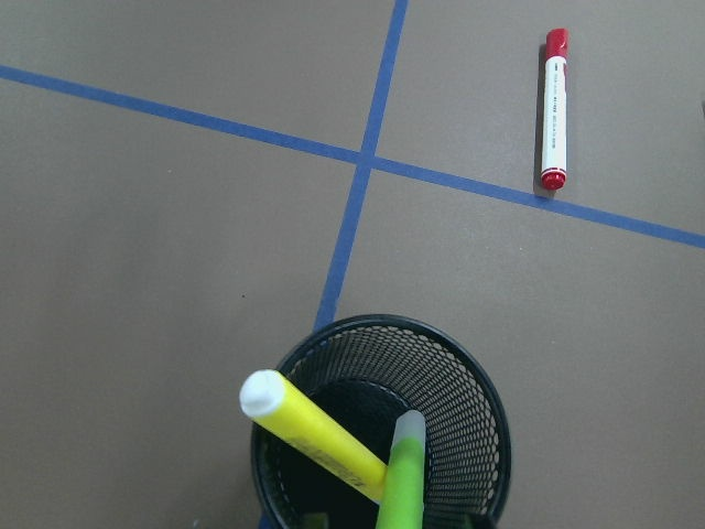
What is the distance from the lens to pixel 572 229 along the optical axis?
33.5 centimetres

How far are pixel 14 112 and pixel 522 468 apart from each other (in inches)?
14.77

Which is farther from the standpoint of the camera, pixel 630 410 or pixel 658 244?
pixel 658 244

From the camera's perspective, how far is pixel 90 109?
334 millimetres

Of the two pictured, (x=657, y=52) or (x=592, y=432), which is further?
(x=657, y=52)

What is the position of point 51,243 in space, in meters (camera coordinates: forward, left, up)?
(0.293, 0.174, 0.011)

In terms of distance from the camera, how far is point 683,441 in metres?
0.28

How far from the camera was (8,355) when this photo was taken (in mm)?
265

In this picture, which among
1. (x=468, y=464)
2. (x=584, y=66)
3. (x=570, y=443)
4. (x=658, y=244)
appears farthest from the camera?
(x=584, y=66)

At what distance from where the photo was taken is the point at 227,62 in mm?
362

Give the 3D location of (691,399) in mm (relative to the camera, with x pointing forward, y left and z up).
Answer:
(296, -198, -80)

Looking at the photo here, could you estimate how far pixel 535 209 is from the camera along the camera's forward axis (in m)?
0.34

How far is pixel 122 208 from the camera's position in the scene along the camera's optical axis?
307 millimetres

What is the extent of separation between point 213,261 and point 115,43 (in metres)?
0.19

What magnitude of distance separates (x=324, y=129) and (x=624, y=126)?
0.734ft

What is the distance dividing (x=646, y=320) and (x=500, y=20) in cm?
25.9

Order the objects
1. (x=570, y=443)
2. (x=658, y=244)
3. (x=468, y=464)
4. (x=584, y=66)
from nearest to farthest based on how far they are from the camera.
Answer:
(x=468, y=464) → (x=570, y=443) → (x=658, y=244) → (x=584, y=66)

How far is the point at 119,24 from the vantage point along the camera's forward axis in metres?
0.37

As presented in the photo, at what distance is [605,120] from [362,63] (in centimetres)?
18.5

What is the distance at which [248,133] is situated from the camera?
339 mm

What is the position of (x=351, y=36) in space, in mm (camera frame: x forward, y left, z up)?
(385, 1, 171)

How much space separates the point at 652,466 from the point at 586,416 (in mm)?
43
